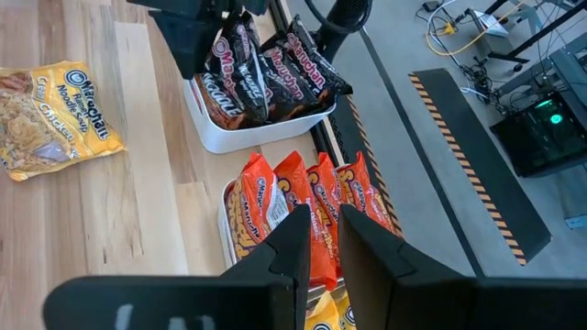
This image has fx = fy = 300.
Moving straight along its axis, the tool tip reaches the level of the yellow packet near 58,133 after 8.6 in.
The left-right offset of the yellow packet near 58,133 with respect to the end effector is 10.7 in to the left.
The gap from the gripper tips to the Fire Noodle packet near 258,211 is around 6.5 in.
Measured left/right from the fingertips, the orange-red packet near 363,196 sits 2.8 in to the right.
